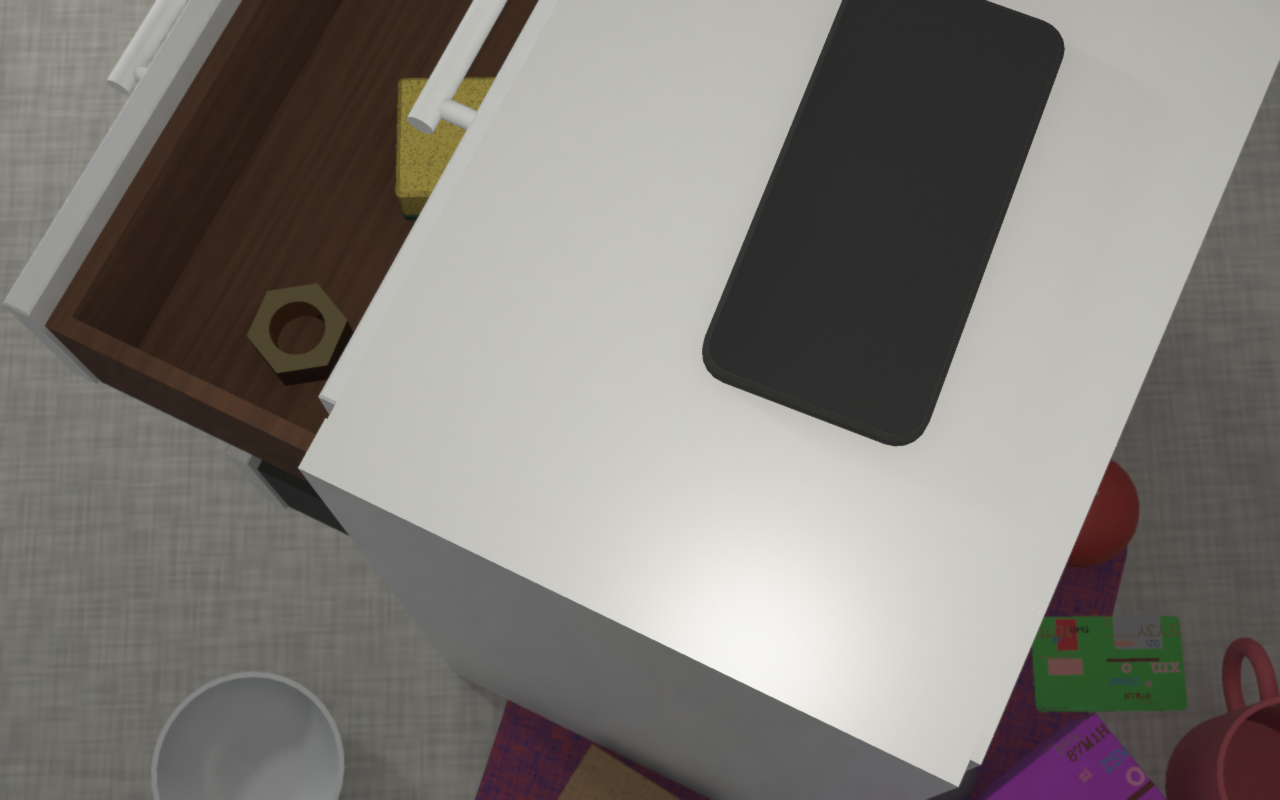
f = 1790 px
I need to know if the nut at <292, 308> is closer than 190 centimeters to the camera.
yes
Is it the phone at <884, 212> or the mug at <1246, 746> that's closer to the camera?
Pretty sure it's the phone.
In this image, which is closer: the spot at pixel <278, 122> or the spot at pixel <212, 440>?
It looks like the spot at pixel <278, 122> is nearer.
